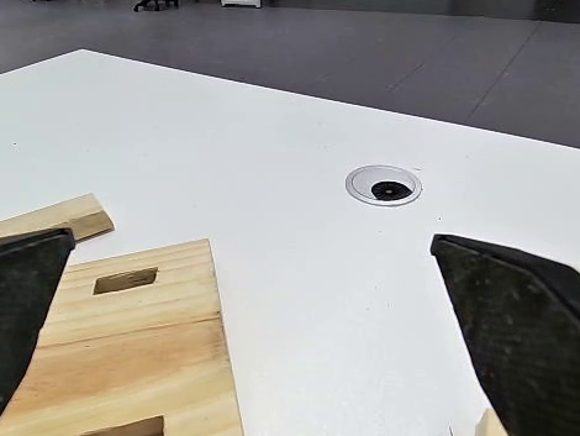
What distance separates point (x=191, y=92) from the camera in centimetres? 49.7
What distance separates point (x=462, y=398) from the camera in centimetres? 17.9
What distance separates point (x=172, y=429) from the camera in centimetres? 14.6
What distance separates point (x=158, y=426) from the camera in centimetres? 15.0
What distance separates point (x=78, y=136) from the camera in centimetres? 40.6
